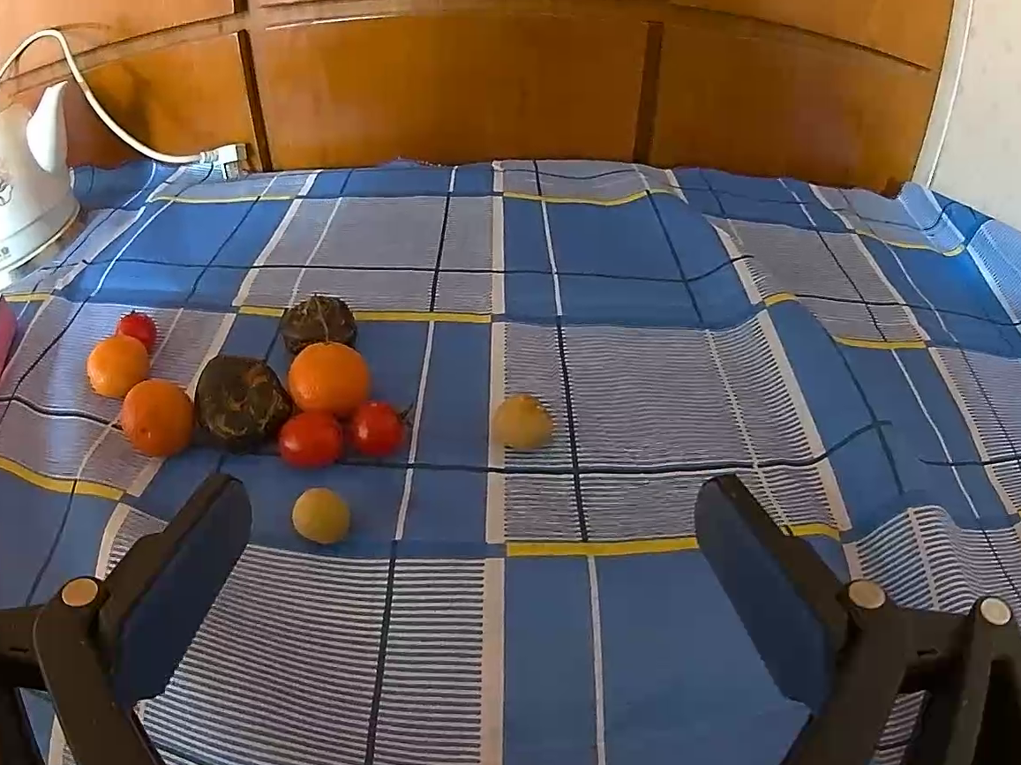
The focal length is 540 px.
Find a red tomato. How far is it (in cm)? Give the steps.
Pixel: (308, 442)
Edges: (311, 411), (311, 467)
Size in the image = 467 - 411 = 56 px
Physical size ≈ 2.6 cm
Depth = focal length · physical size / size in the image = 540 · 2.6 / 56 = 25.1 cm
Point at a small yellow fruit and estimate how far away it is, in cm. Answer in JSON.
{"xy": [318, 514], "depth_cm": 20.7}
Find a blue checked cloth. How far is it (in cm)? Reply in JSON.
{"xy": [519, 657], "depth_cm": 17.1}
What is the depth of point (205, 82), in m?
0.470
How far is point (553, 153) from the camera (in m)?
0.523
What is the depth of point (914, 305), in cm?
33.7
